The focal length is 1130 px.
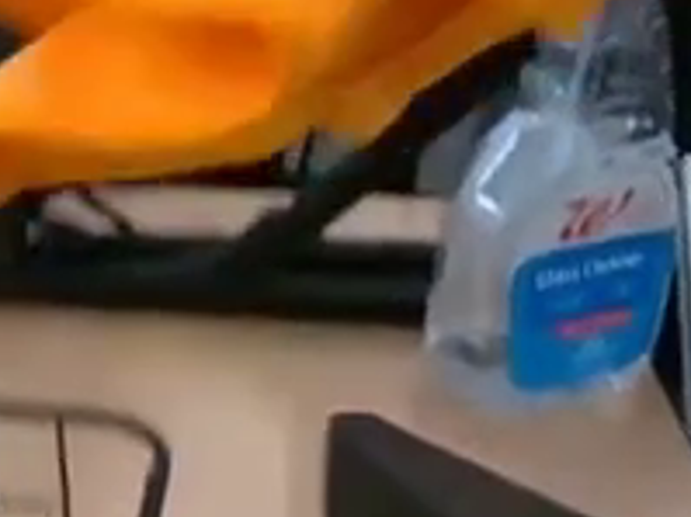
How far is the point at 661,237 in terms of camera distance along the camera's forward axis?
0.59 metres

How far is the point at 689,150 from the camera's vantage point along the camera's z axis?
0.63m

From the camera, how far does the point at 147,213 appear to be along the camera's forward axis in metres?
0.78

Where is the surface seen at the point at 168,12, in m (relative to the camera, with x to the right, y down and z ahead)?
(-0.028, -0.039, 0.179)

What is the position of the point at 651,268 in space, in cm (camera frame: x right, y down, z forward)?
(14.1, 0.5, 59.9)

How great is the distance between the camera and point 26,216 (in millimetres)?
680

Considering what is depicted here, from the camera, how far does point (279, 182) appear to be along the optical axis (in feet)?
2.74

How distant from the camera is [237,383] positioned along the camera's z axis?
0.60m

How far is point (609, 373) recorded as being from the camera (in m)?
0.61

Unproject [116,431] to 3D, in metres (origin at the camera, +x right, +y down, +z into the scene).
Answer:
(-0.114, 0.086, 0.550)

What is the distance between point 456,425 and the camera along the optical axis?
1.924 ft

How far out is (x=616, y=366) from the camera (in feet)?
1.99
